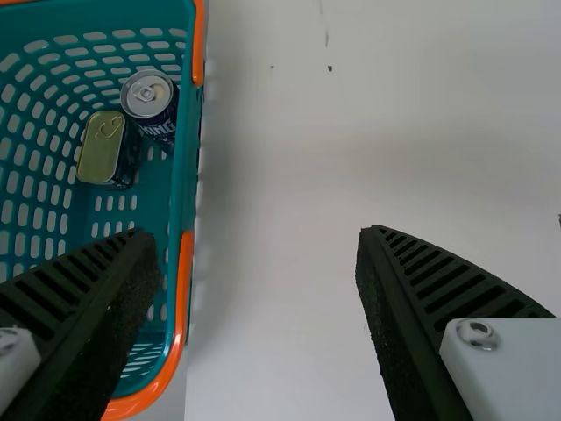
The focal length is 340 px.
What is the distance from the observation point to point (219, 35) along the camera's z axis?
360 mm

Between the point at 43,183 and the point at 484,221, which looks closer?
the point at 484,221

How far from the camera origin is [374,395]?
0.872 ft

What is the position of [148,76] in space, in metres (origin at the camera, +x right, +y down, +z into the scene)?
(-0.132, -0.128, 0.339)

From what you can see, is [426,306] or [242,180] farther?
[242,180]

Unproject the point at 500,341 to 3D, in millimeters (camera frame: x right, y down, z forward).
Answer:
(42, 26, 65)

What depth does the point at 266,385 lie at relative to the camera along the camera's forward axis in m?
0.275

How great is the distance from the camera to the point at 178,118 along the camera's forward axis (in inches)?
10.46

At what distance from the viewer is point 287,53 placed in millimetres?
347

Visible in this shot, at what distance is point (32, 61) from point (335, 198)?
0.385 meters

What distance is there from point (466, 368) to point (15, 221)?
1.512 feet

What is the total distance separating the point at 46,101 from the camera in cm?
42.6

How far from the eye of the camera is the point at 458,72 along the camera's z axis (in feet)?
1.064

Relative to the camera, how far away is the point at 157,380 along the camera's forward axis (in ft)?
0.750

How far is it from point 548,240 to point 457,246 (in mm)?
74

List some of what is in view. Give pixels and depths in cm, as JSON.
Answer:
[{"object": "basket", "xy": [183, 158], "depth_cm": 25.9}, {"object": "drink can", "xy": [149, 99], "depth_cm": 33.4}]

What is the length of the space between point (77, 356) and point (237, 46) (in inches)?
13.73

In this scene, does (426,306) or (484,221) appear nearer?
(426,306)
